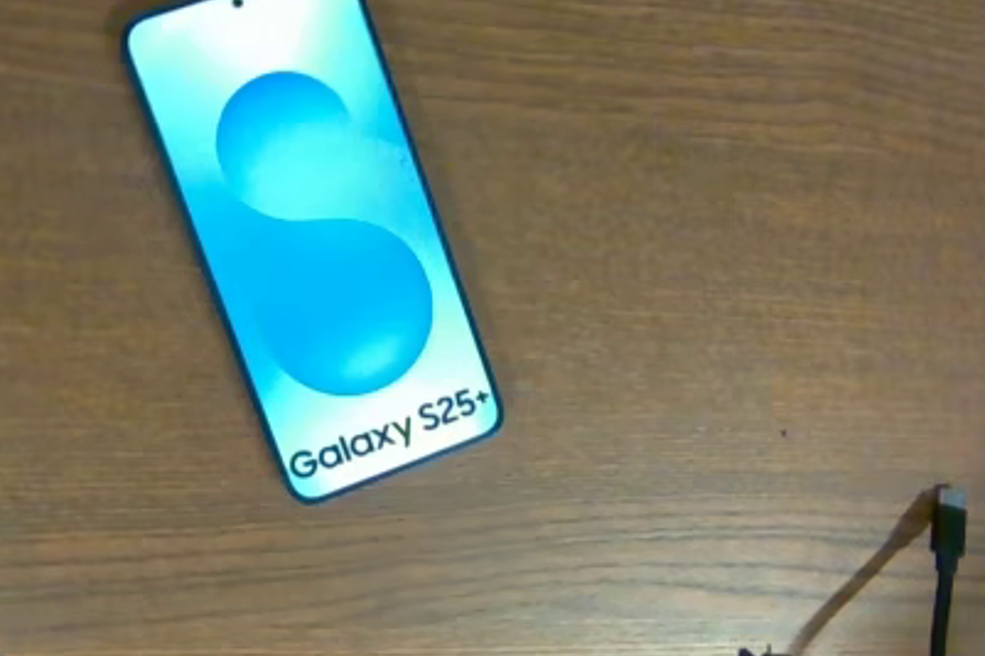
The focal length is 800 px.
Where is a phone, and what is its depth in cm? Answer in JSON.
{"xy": [256, 60], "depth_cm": 24.5}
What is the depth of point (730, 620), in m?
0.292
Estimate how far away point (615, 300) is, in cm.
27.7
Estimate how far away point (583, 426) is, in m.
0.279
